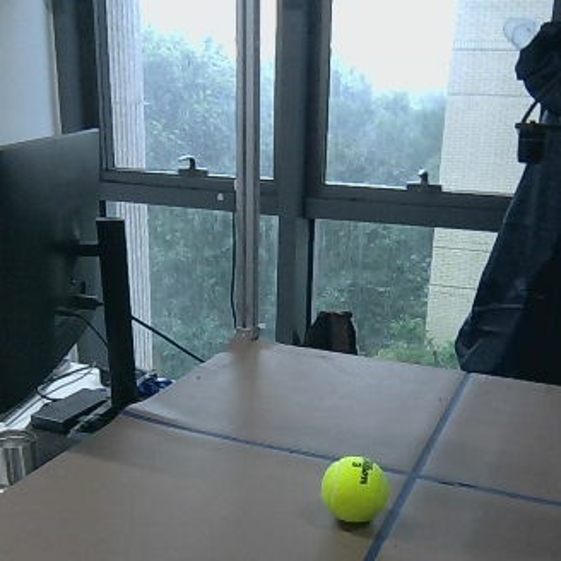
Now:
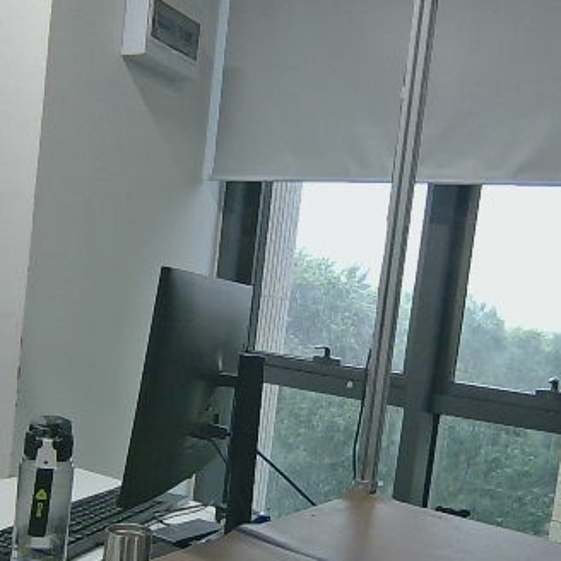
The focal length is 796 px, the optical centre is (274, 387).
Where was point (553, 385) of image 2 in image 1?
[423, 178]
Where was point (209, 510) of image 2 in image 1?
[93, 373]
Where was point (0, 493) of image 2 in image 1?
out of view
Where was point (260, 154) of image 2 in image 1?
out of view
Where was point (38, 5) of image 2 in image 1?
out of view
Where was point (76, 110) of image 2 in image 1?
out of view
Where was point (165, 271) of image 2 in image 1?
out of view
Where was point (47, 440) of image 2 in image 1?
out of view
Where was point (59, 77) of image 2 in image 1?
out of view
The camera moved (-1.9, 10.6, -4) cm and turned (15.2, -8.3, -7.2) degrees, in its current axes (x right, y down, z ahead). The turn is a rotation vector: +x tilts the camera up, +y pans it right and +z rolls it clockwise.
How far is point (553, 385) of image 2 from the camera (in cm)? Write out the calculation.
Match in image 1: (423, 178)
Lens distortion: small
Corrected for the turn = (423, 178) rotated by (-15.2, 8.3, 7.2) degrees = (553, 417)
Parallax in y = 417 − 385 = 32 px
Pixels from centre = 417 − 387 = 30 px
Depth = (focal length × move down − pixels from centre × move ahead) / parallax = (796 × 10.6 − 30 × (-4)) / 32 = (8437.6 − (-120)) / 32 = 8557.6 / 32 = 267.4 cm
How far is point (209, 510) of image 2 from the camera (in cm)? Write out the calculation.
Match in image 1: (93, 373)
Lens distortion: small
Corrected for the turn = (93, 373) rotated by (-15.2, 8.3, 7.2) degrees = (198, 570)
Parallax in y = 570 − 510 = 60 px
Pixels from centre = 570 − 387 = 183 px
Depth = (focal length × move down − pixels from centre × move ahead) / parallax = (796 × 10.6 − 183 × (-4)) / 60 = (8437.6 − (-732)) / 60 = 9169.6 / 60 = 152.8 cm
